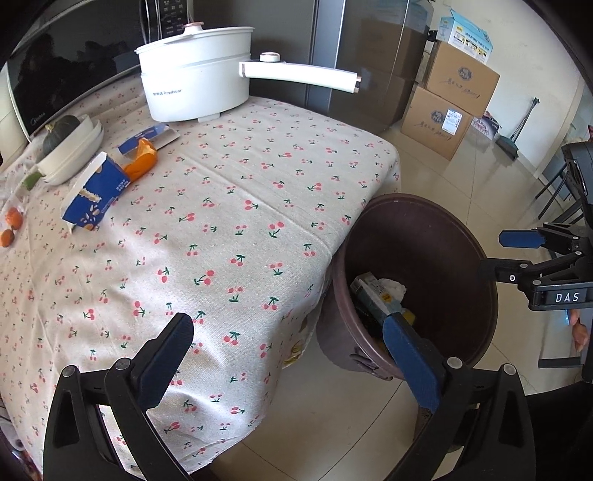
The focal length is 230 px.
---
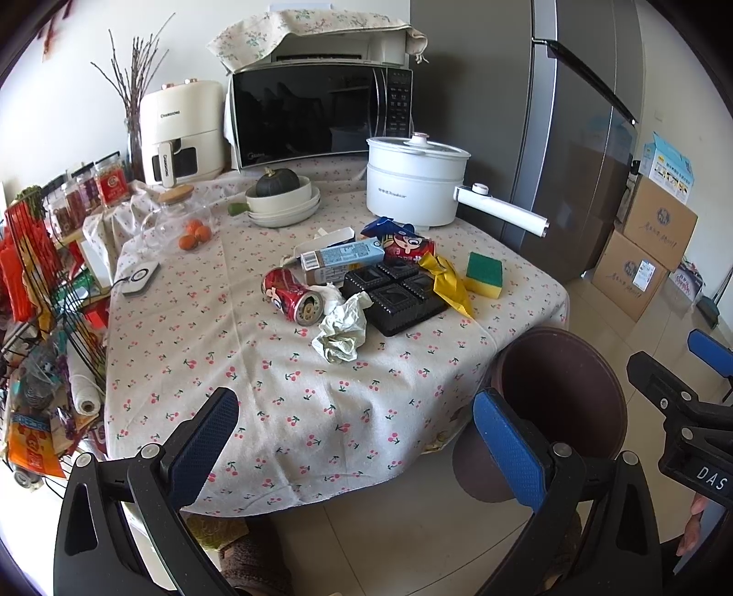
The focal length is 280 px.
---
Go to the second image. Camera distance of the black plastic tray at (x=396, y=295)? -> about 34 cm
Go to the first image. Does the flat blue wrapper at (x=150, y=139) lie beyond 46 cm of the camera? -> no
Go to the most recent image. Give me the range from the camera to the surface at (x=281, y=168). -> about 56 cm
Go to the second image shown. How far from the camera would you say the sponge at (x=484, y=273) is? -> about 40 cm
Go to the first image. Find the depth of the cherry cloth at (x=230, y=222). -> about 21 cm
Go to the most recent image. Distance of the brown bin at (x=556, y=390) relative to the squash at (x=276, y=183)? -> about 71 cm
